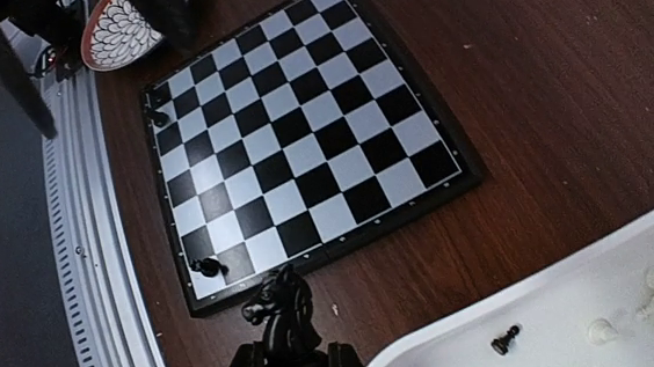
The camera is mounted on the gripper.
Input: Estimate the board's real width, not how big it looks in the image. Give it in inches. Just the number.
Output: 11.2
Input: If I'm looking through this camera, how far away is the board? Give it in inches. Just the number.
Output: 13.9
